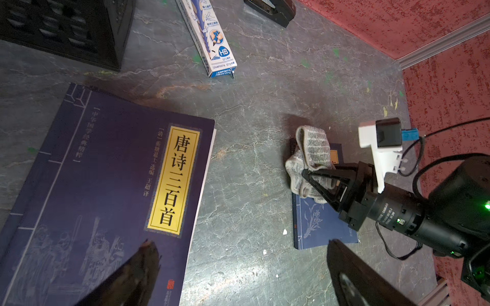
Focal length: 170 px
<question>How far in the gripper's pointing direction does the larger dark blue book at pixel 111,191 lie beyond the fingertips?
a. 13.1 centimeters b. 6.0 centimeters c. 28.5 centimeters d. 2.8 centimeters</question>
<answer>b. 6.0 centimeters</answer>
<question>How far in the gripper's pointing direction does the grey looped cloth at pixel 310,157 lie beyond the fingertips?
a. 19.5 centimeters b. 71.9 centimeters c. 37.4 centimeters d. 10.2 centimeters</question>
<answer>a. 19.5 centimeters</answer>
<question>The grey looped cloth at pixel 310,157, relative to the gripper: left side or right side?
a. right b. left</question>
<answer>a. right</answer>
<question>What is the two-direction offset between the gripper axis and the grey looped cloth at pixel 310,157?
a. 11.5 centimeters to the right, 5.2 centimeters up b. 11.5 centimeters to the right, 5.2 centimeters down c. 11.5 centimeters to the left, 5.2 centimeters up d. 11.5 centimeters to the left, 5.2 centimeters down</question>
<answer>b. 11.5 centimeters to the right, 5.2 centimeters down</answer>
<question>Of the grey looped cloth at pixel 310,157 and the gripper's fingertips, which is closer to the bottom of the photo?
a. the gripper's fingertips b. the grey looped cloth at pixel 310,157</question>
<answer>a. the gripper's fingertips</answer>
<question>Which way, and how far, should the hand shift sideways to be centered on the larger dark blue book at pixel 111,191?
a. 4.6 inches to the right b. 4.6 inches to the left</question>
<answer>b. 4.6 inches to the left</answer>
